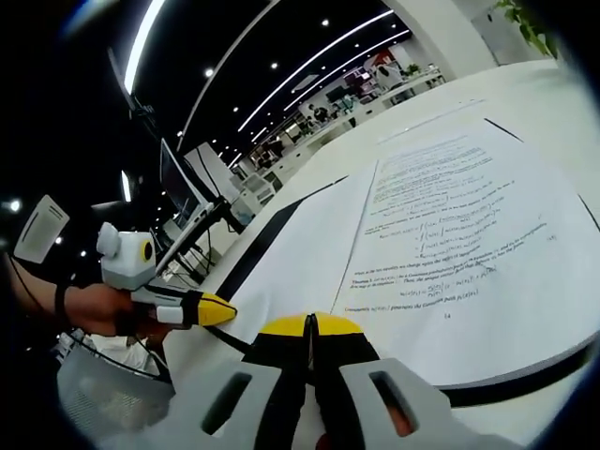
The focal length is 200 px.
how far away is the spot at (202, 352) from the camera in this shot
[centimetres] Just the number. 20.0
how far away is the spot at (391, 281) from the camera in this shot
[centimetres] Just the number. 11.0
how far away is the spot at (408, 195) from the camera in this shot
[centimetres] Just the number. 16.7
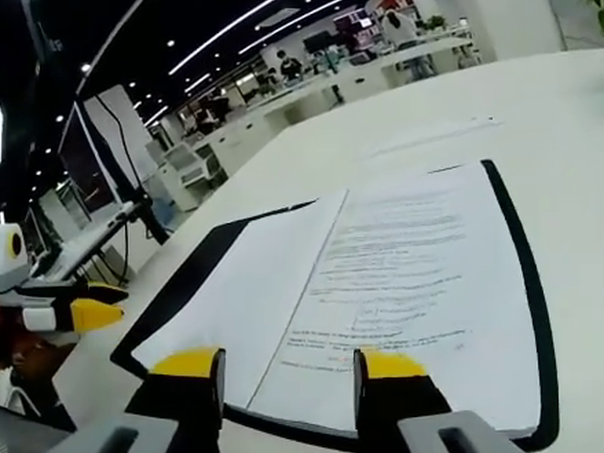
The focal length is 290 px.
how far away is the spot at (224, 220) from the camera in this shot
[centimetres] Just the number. 55.9
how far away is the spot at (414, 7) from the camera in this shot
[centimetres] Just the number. 496.4
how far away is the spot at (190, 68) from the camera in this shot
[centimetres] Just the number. 488.3
